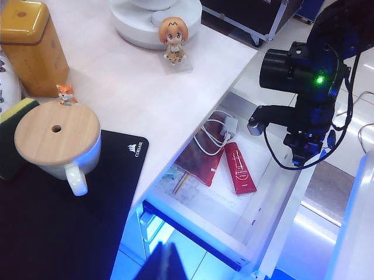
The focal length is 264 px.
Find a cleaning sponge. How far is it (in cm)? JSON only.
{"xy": [11, 136], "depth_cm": 36.6}
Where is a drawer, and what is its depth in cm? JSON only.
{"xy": [217, 205], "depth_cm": 58.3}
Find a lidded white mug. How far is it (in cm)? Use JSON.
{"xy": [57, 141], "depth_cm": 34.2}
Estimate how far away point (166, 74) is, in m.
0.550
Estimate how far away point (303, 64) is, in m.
0.374
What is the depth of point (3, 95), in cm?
40.1
